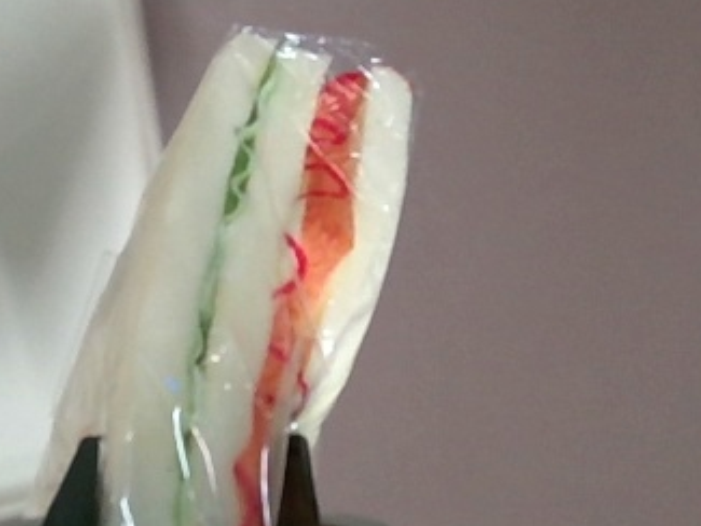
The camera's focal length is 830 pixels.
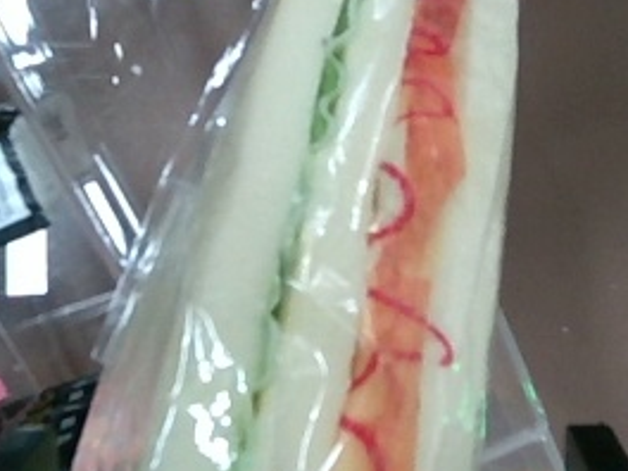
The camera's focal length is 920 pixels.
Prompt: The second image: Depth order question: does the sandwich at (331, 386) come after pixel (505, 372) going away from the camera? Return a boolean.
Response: false

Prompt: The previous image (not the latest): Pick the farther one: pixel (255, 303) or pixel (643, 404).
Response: Probably pixel (643, 404).

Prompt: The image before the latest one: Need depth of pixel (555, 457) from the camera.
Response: Roughly 45.7 centimetres from the viewpoint.

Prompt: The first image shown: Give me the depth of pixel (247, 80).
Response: Estimated at 18.5 centimetres.

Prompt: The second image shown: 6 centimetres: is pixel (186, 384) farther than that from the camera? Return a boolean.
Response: true

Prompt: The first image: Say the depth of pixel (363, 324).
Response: I'd say 17.4 centimetres.

